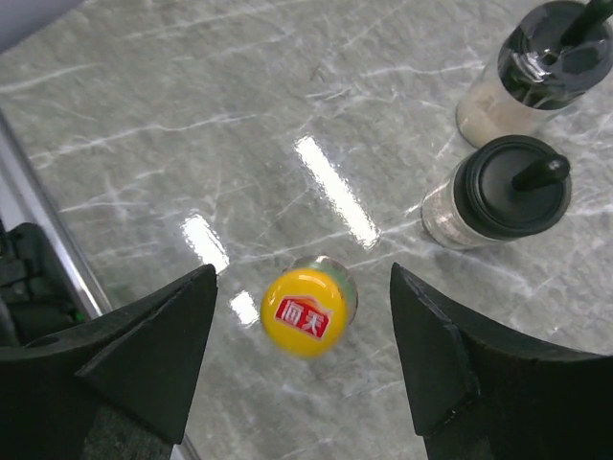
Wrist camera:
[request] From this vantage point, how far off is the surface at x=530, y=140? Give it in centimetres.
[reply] around 22.2 centimetres
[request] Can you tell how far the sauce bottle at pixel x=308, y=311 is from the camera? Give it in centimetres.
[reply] around 13.7 centimetres
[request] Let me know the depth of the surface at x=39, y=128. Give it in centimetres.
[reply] around 35.8 centimetres
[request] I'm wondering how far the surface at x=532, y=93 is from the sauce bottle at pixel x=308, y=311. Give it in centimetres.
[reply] around 20.8 centimetres
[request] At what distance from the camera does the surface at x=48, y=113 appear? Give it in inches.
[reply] around 14.2 inches
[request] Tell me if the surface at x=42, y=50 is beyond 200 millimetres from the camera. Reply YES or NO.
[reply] YES
